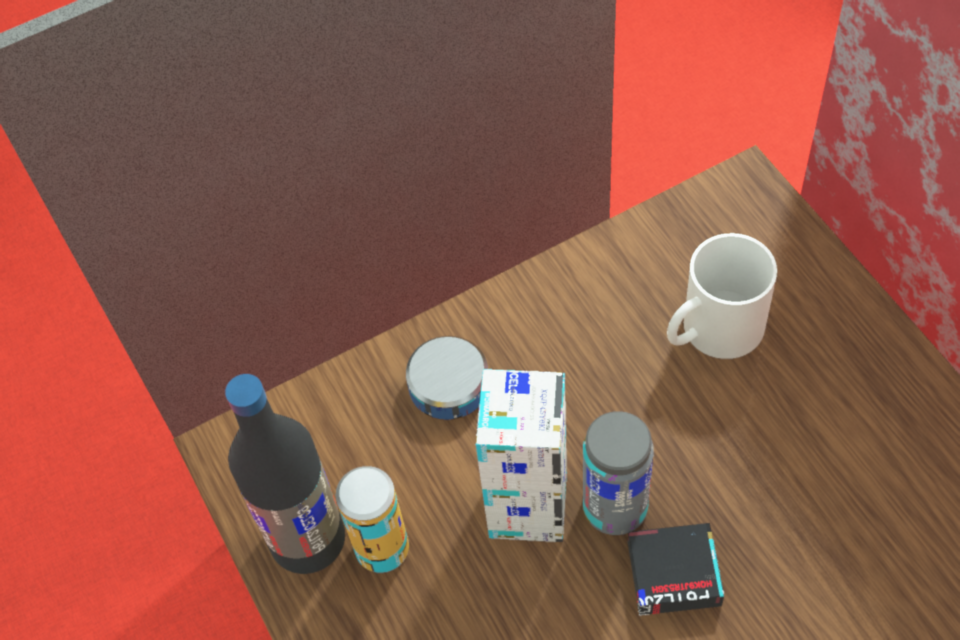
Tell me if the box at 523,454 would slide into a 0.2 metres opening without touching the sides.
Yes
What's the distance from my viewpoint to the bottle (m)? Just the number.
1.2
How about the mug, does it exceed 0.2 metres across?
No
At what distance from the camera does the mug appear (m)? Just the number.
1.5
